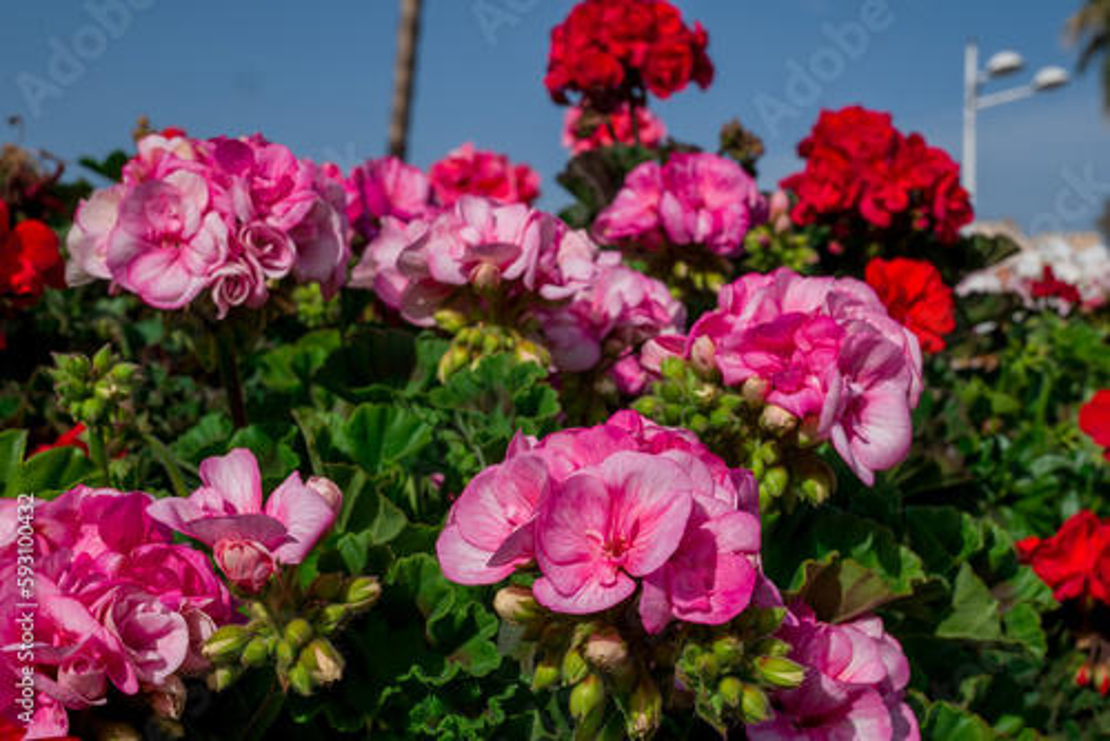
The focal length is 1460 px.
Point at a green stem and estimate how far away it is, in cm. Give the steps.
Location: (231, 376)
Endpoints: (223, 325), (240, 429)
Size in the image = sqrt((240 - 223)^2 + (429 - 325)^2) = 105 px
True size ≈ 4.0 cm
Depth = focal length * true size / size in the image = 1460 * 4.0 / 105 = 55.6 cm
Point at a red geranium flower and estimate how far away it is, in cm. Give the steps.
Location: (915, 298)
Endpoints: (878, 258), (946, 333)
Size in the image = sqrt((946 - 878)^2 + (333 - 258)^2) = 101 px
True size ≈ 4.6 cm
Depth = focal length * true size / size in the image = 1460 * 4.6 / 101 = 66.5 cm
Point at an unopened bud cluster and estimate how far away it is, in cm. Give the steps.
Location: (742, 429)
Endpoints: (660, 367), (831, 493)
Size in the image = sqrt((831 - 660)^2 + (493 - 367)^2) = 212 px
True size ≈ 6.3 cm
Depth = focal length * true size / size in the image = 1460 * 6.3 / 212 = 43.4 cm
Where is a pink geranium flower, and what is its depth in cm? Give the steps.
Location: (247, 518)
Endpoints: (156, 502), (320, 535)
Size in the image = sqrt((320 - 156)^2 + (535 - 502)^2) = 167 px
True size ≈ 4.3 cm
Depth = focal length * true size / size in the image = 1460 * 4.3 / 167 = 37.6 cm
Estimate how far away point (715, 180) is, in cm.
68.0
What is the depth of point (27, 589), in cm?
35.4
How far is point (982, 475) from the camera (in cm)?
71.0
